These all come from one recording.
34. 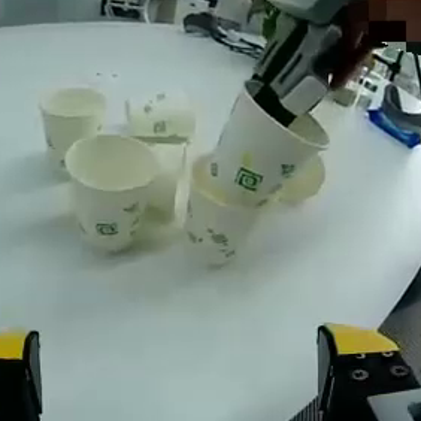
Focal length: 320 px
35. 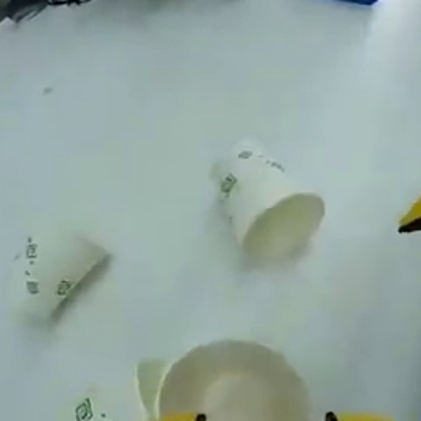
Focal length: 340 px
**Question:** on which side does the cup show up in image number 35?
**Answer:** right

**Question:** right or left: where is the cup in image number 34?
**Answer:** left

